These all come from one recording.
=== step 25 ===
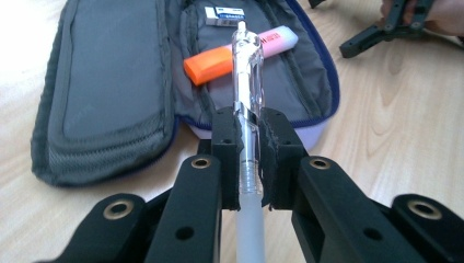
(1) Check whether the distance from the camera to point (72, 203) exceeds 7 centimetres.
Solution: Yes.
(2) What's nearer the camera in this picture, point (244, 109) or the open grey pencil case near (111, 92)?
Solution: Point (244, 109).
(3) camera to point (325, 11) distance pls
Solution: About 32.2 centimetres.
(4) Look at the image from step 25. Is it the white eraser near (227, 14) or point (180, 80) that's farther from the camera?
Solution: The white eraser near (227, 14).
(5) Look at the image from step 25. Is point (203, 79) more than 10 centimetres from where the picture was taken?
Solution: Yes.
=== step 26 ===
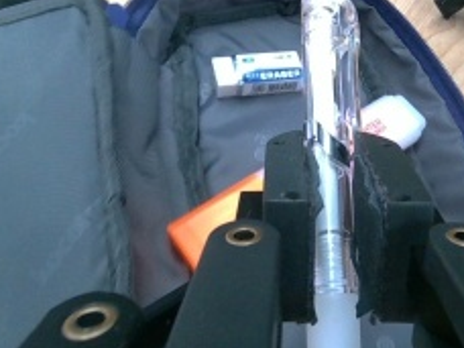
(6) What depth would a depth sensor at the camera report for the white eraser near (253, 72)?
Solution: About 20.8 centimetres.
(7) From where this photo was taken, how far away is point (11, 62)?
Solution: About 19.1 centimetres.
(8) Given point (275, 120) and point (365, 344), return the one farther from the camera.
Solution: Point (275, 120).
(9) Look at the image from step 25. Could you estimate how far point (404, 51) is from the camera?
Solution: About 30.0 centimetres.
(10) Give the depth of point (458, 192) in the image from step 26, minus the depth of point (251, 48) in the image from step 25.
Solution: 5.7 centimetres.
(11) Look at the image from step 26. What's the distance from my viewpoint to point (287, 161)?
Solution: About 9.4 centimetres.
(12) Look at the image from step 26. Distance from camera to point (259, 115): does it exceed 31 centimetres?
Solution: No.
